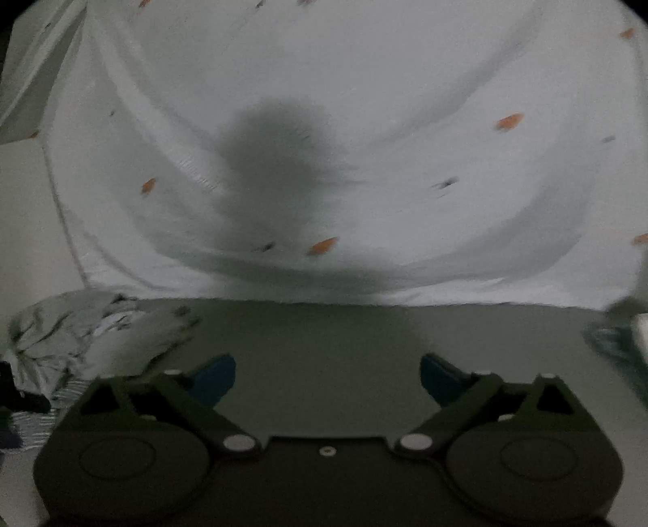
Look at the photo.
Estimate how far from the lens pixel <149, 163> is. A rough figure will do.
~56 centimetres

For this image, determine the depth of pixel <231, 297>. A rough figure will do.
~68 centimetres

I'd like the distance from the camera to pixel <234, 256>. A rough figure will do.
~64 centimetres

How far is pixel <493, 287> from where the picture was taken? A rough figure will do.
~58 centimetres

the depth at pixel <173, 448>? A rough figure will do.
~5 centimetres

